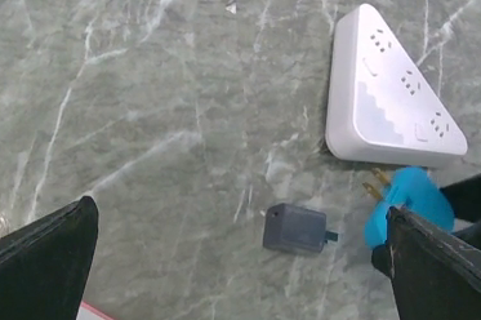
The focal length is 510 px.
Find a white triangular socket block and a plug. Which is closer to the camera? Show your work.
White triangular socket block: pixel (388, 119), depth ≈ 37.3 cm
Plug: pixel (294, 229), depth ≈ 33.4 cm
Comparison: 33.4 < 37.3
Closer to the camera: plug
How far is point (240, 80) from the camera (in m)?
0.377
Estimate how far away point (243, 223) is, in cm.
34.9
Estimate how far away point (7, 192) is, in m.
0.289
